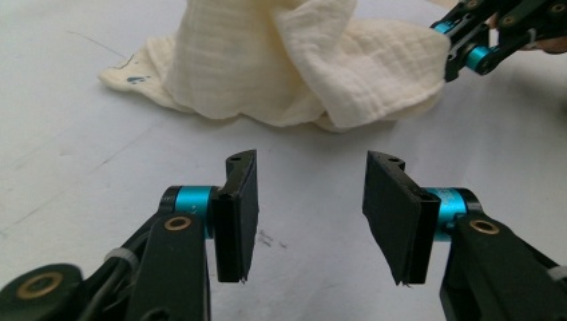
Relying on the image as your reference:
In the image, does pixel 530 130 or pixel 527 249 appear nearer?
pixel 527 249

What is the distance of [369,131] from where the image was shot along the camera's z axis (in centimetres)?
20.8

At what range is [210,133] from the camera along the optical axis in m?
0.19

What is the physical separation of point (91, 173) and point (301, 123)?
0.13 m

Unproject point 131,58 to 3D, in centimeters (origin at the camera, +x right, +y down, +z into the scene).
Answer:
(-12.0, -8.1, 22.7)

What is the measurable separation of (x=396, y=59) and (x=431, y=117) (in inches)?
3.06

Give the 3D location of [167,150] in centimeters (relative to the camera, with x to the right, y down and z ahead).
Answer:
(-7.0, -0.6, 17.6)

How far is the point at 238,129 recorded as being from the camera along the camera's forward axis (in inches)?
7.64

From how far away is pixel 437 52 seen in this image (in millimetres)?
178

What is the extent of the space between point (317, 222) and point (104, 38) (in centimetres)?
23.0

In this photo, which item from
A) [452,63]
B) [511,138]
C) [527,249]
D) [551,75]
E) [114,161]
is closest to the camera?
[527,249]

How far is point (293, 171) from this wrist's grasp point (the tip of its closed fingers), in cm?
6.4

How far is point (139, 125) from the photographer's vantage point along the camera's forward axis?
0.19 meters

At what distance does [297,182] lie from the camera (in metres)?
0.17

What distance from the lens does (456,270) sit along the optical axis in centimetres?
7.1

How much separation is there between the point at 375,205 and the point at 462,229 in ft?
0.11

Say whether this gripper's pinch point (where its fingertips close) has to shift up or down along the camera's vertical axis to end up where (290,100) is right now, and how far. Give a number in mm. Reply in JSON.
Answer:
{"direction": "up", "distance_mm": 46}

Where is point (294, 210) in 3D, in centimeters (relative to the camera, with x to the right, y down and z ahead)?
(0.6, 2.8, 16.1)

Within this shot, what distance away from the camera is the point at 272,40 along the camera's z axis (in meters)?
0.17

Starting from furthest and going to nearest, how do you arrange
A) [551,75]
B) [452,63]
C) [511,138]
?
[551,75]
[511,138]
[452,63]

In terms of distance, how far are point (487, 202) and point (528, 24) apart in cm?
11.7

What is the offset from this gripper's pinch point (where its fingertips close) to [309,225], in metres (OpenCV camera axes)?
(0.004, 0.028, 0.043)

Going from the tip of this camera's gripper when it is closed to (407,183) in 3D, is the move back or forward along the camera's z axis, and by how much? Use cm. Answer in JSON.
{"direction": "back", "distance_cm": 3.2}

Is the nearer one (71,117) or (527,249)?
(527,249)

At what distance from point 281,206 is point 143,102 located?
4.79 inches

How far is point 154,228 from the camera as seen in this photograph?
0.07 metres

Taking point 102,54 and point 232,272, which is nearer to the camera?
point 232,272
